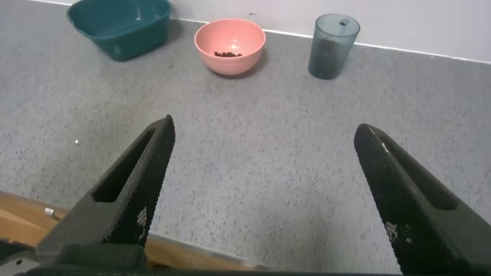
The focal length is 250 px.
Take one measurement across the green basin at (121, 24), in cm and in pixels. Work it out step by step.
Actual size ≈ 20.7 cm
Edge pixels: (78, 30), (168, 30)
Size in the image = 168 − 78 = 90 px
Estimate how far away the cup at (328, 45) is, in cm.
48.7
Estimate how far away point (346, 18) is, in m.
0.50
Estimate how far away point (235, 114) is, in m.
0.49
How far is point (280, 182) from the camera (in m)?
0.40
